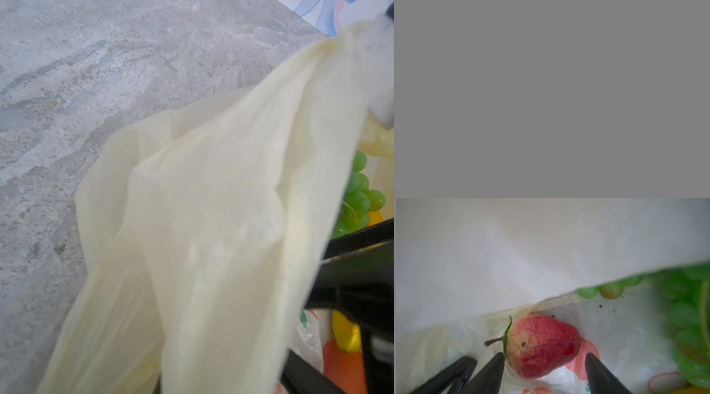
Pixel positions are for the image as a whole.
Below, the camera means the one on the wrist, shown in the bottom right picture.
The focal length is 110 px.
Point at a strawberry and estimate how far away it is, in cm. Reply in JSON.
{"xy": [542, 344], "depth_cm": 8.5}
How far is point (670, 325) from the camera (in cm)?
9.7
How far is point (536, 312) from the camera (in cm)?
12.0
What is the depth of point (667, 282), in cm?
8.3
